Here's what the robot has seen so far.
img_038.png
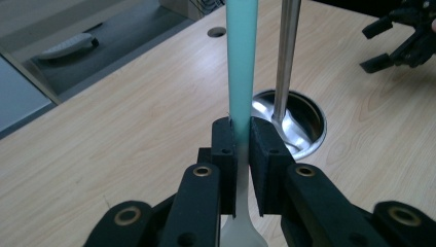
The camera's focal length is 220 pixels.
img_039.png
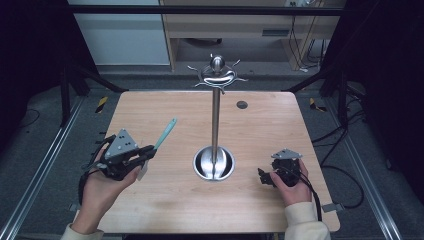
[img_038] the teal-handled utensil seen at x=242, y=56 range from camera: 3 in
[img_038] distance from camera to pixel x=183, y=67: 19 in
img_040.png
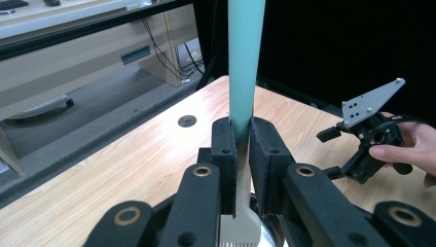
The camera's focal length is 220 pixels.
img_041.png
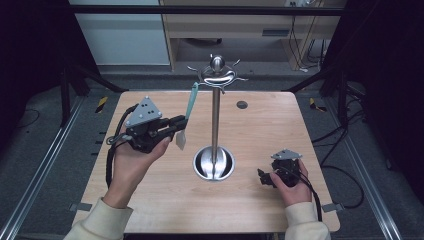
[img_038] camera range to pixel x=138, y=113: 17 in
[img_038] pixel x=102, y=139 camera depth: 16 in
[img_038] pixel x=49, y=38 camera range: 46 in
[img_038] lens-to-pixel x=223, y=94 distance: 17 in
